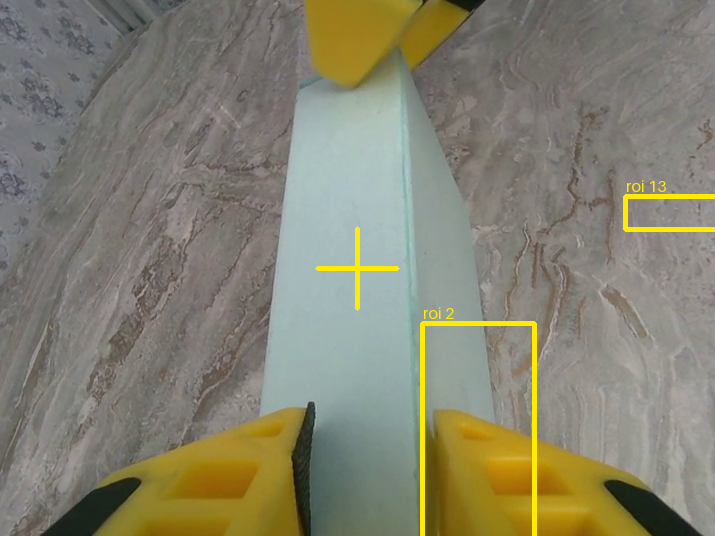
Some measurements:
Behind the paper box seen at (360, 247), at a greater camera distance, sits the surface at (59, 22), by 44 cm.
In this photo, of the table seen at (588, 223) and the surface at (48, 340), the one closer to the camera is the table seen at (588, 223).
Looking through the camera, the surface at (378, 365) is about 10 cm away.
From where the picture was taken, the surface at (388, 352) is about 10 cm away.
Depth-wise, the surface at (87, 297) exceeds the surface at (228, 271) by 6 cm.
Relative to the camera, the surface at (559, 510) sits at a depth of 6 cm.
